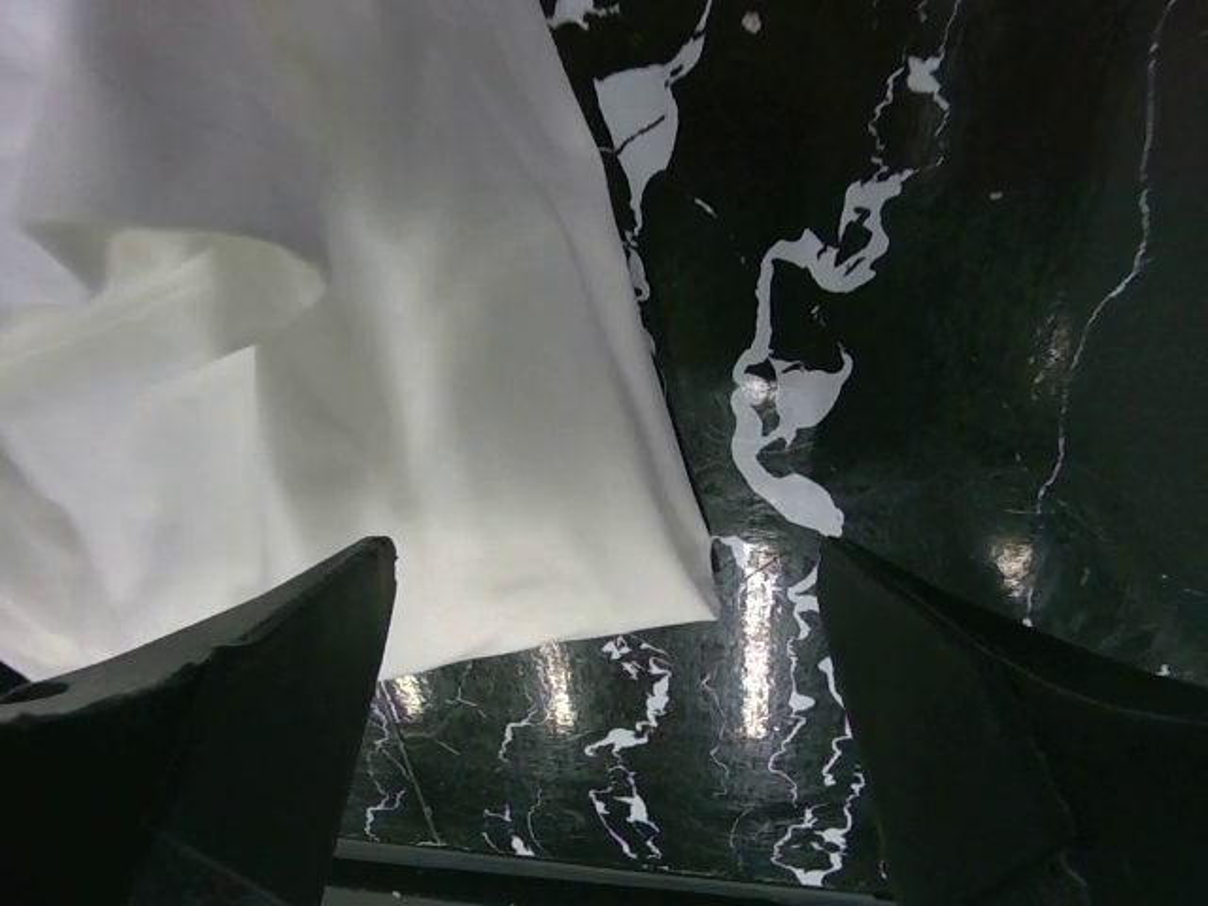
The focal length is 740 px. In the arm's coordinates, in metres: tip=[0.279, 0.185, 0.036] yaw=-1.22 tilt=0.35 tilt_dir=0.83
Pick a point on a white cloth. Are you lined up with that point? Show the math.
White cloth: pixel (342, 319)
Where the gripper would land: (613, 518)
Gap right in the picture ≈ -0.051 m
Gap up in the picture ≈ 0.045 m
Picture right, in the arm's axes = (cos(yaw), sin(yaw)) = (cos(-1.22), sin(-1.22)) = (0.344, -0.939)
Picture up, in the arm's axes = (-sin(yaw), cos(yaw)) = (0.939, 0.344)
Move = gap right * picture right + gap up * picture up = -0.051 * (0.344, -0.939) + 0.045 * (0.939, 0.344) = (0.025, 0.063) m
Target = tip + move = (0.279, 0.185) + (0.025, 0.063) = (0.304, 0.248) m
Distance to move = sqrt(0.025^2 + 0.063^2) = 0.068 m
Lined up (within 0.02 m)? 0.068 >= 0.02, so no
